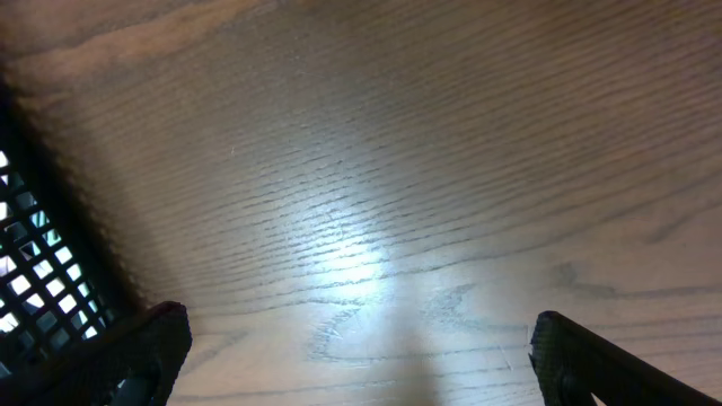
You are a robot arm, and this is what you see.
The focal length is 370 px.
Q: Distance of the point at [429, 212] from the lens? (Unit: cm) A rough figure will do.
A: Maybe 21 cm.
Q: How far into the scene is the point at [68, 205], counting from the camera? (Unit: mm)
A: Somewhere near 228 mm.
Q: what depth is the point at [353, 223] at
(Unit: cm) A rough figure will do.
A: Roughly 22 cm.
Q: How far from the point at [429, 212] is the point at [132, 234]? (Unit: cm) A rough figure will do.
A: Around 19 cm.
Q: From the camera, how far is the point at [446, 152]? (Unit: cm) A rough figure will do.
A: It's roughly 20 cm from the lens.
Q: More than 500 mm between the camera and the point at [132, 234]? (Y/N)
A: N
